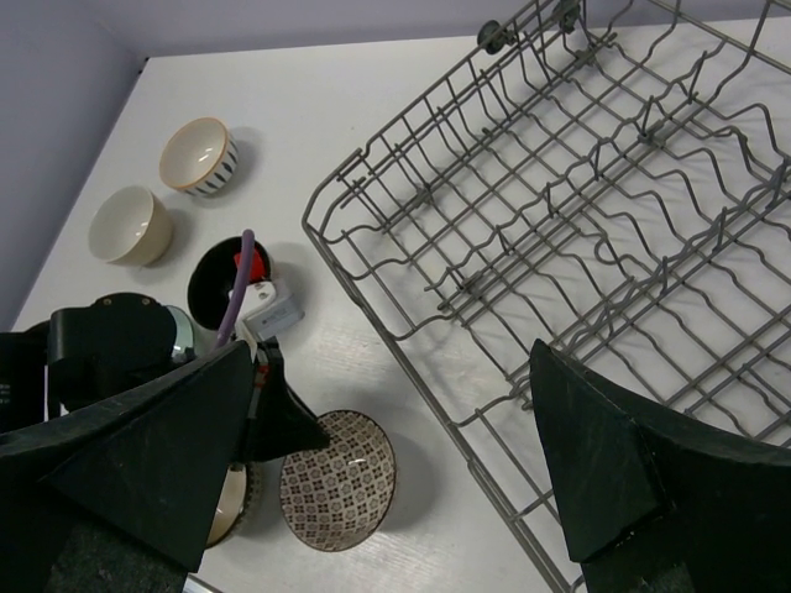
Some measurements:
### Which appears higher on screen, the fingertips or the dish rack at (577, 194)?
The dish rack at (577, 194)

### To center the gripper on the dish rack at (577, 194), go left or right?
Right

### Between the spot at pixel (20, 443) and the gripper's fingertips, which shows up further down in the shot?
The spot at pixel (20, 443)

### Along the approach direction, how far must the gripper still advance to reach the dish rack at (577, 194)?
Roughly 310 mm

